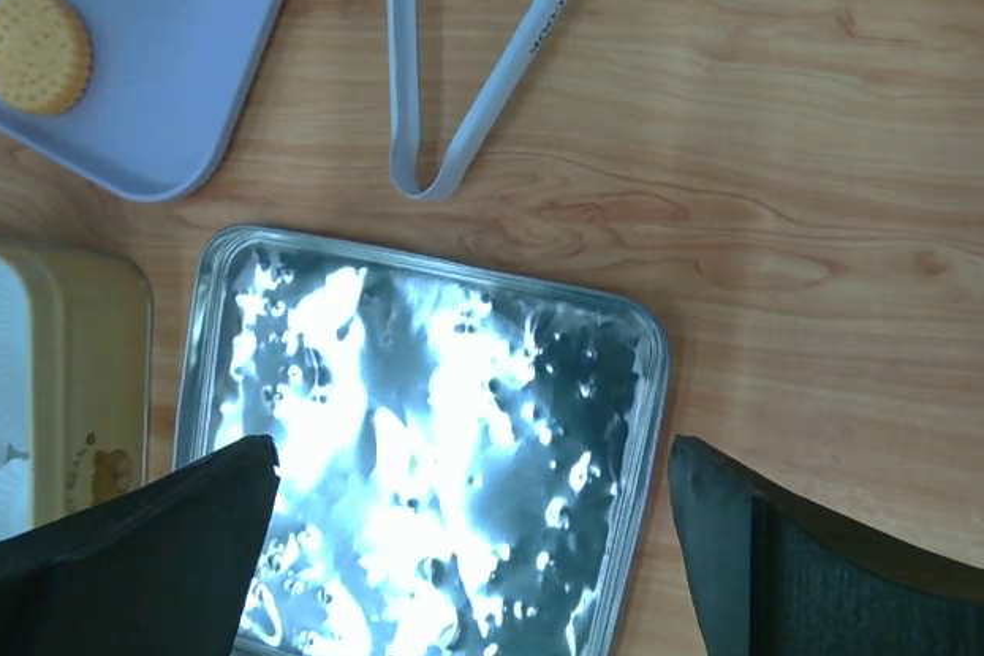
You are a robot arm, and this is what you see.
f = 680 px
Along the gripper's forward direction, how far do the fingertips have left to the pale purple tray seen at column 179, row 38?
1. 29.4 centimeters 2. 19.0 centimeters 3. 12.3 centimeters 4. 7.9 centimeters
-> 2.
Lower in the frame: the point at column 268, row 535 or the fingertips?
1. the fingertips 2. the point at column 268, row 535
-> 2.
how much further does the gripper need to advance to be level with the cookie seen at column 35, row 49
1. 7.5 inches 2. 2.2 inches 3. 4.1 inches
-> 1.
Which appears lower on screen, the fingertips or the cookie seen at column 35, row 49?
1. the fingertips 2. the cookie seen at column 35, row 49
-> 1.
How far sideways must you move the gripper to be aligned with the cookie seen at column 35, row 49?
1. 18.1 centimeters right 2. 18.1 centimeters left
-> 2.
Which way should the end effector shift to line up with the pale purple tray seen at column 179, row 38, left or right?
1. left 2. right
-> 1.
